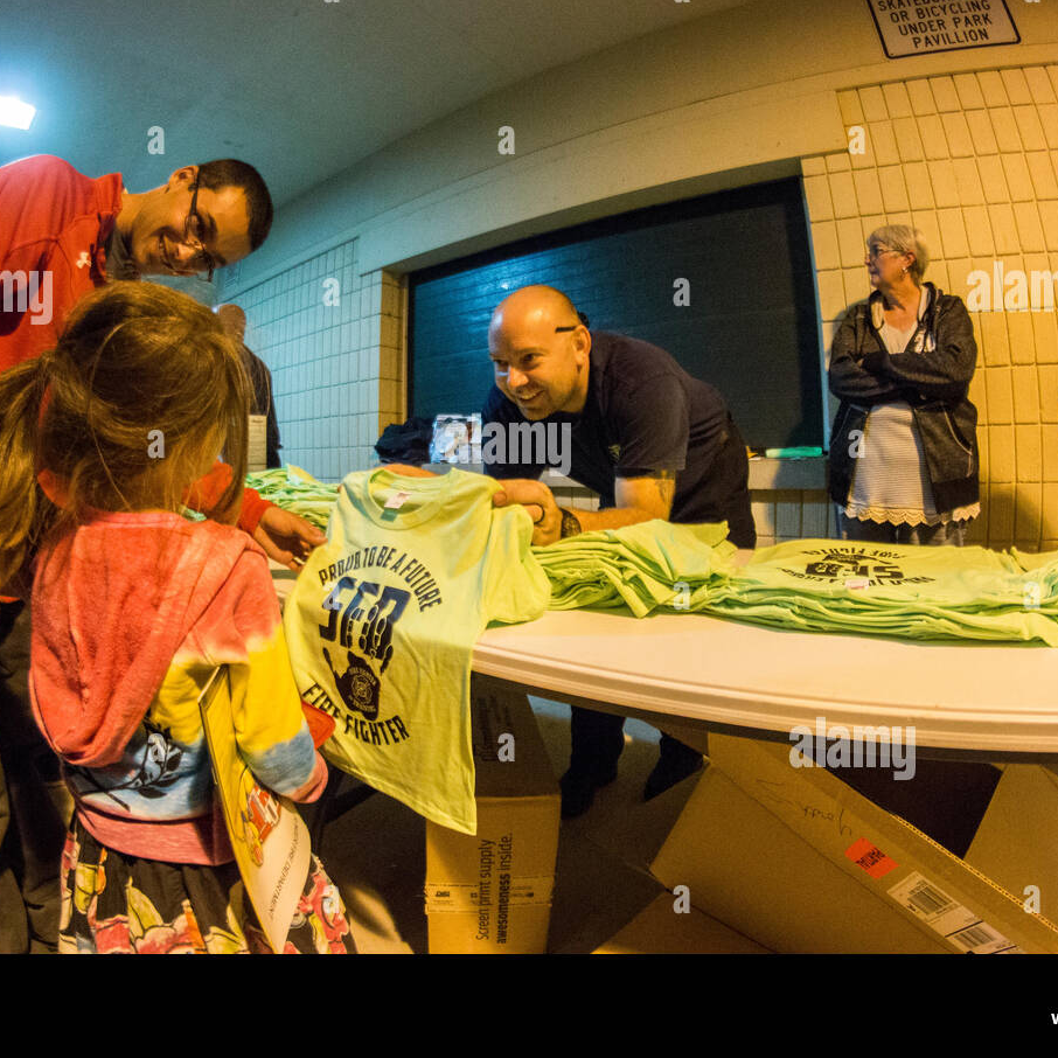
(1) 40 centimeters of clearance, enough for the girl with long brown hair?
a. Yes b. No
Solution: a
